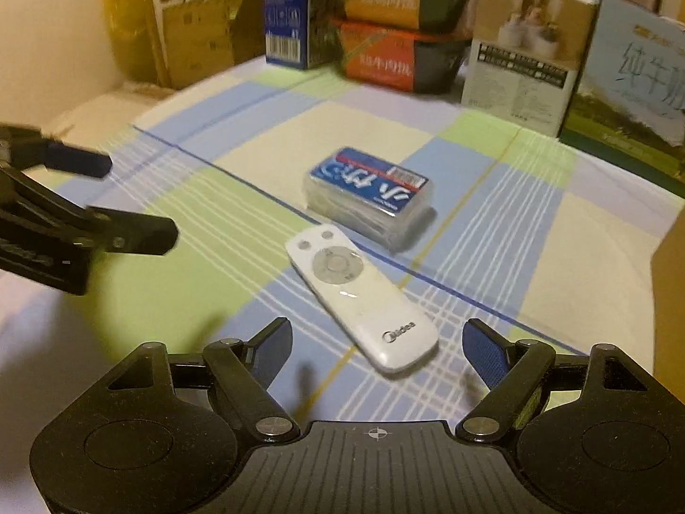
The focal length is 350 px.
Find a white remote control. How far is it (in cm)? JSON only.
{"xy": [392, 331], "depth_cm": 18.2}
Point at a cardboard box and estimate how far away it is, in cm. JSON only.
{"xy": [531, 33], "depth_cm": 31.7}
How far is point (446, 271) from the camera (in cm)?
23.0
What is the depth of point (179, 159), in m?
0.302
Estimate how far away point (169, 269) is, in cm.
21.1
